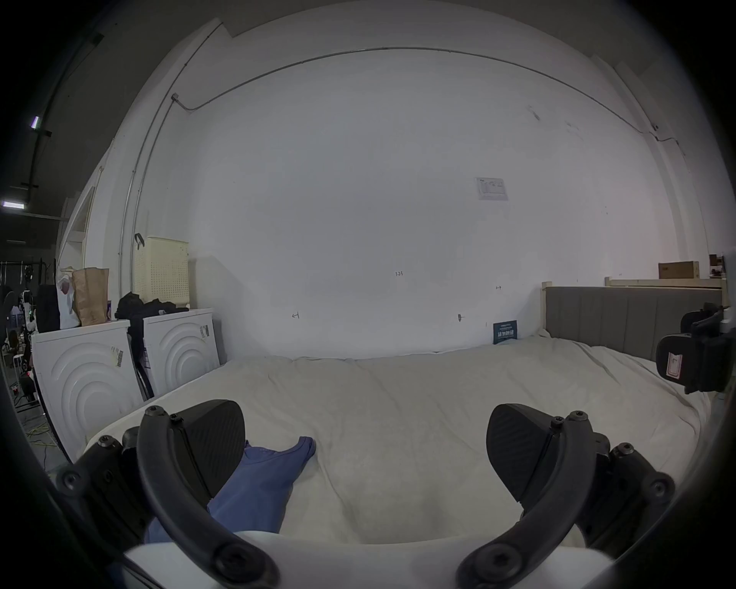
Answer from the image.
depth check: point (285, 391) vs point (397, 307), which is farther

point (397, 307)

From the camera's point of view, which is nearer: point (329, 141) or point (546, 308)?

point (546, 308)

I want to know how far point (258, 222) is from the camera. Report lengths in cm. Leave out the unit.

129.5

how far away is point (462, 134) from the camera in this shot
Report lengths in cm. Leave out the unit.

114.4

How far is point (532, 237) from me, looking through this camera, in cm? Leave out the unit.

113.5

